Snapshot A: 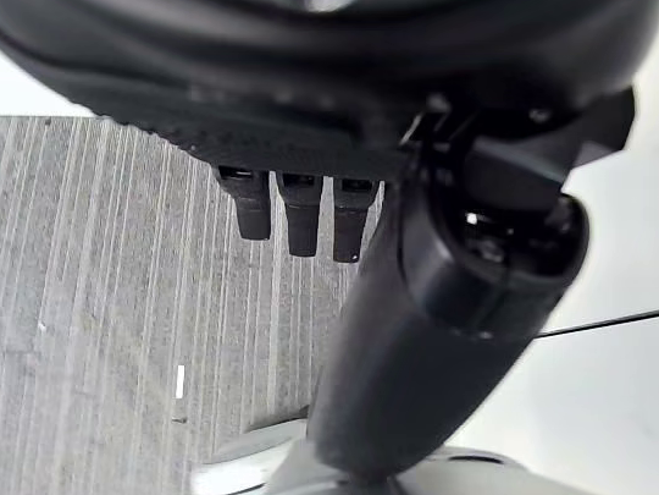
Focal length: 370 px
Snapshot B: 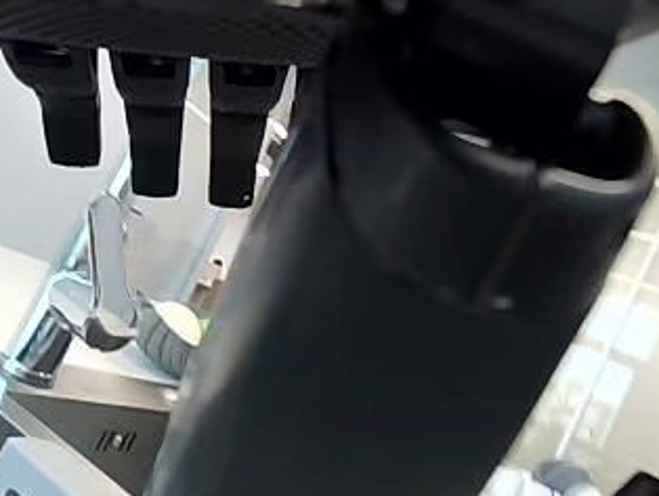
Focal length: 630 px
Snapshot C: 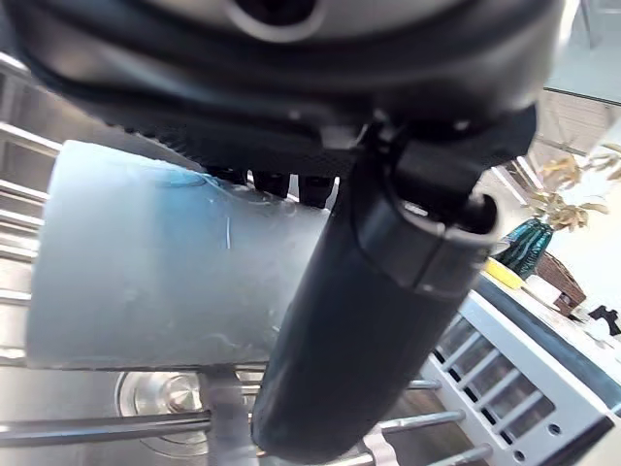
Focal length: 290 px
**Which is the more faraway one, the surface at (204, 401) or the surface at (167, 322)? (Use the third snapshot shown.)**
Of the surface at (204, 401) and the surface at (167, 322), the one farther from the camera is the surface at (204, 401).

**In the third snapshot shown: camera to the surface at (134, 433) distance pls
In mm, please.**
The z-distance from the camera to the surface at (134, 433) is 82 millimetres.

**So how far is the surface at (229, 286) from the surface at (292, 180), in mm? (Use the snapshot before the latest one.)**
Taking depth into account, the surface at (229, 286) and the surface at (292, 180) are 17 millimetres apart.

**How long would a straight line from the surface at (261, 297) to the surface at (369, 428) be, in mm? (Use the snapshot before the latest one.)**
The real-world distance between the surface at (261, 297) and the surface at (369, 428) is approximately 17 millimetres.

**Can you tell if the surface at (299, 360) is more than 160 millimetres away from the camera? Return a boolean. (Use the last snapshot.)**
False

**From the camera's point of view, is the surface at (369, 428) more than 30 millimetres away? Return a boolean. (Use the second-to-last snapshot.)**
True

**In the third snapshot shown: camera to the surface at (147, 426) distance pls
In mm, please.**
The surface at (147, 426) lies at roughly 85 millimetres from the camera.

